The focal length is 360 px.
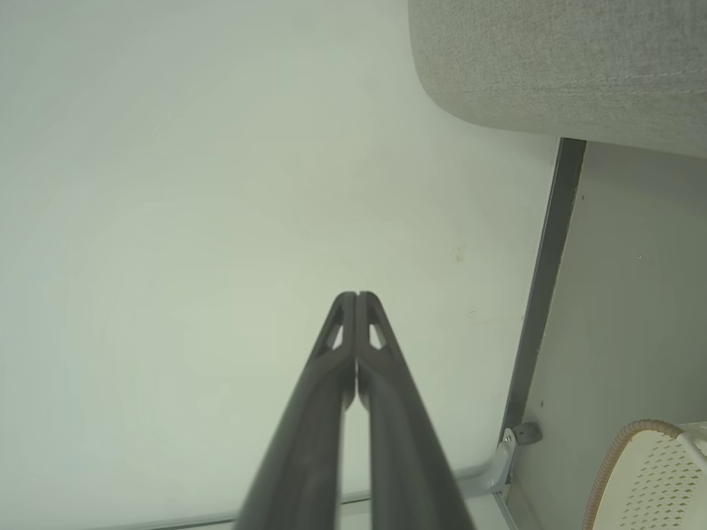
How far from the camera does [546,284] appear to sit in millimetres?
686

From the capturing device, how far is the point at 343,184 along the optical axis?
1.861 feet

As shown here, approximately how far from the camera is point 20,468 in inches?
26.44

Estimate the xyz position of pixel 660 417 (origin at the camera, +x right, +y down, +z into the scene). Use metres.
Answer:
(0.448, 0.222, 0.469)

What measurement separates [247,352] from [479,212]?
492mm

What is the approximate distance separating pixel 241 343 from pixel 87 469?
444 millimetres

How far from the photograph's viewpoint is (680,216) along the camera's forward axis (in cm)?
43.3

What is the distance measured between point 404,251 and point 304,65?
1.031 feet

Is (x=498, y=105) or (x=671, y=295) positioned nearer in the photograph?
(x=498, y=105)

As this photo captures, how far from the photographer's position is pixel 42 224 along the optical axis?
52.1cm

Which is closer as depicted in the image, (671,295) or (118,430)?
(671,295)

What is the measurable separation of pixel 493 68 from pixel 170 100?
0.421 m

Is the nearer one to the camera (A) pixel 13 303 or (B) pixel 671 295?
(B) pixel 671 295

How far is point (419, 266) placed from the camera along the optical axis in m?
0.642

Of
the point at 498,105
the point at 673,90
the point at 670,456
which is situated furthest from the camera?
the point at 670,456

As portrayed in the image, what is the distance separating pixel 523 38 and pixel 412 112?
1.119 feet

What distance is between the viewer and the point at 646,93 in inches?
5.95

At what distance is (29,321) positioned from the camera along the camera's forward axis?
569mm

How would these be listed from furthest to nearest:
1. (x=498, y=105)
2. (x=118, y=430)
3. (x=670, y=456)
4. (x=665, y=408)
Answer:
(x=118, y=430)
(x=665, y=408)
(x=670, y=456)
(x=498, y=105)

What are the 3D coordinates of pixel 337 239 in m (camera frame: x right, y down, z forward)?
(-0.026, -0.043, 0.603)

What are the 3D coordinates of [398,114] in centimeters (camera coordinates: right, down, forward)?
(6.6, -22.0, 53.4)

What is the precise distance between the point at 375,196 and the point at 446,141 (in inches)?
5.39

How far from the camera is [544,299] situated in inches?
27.60
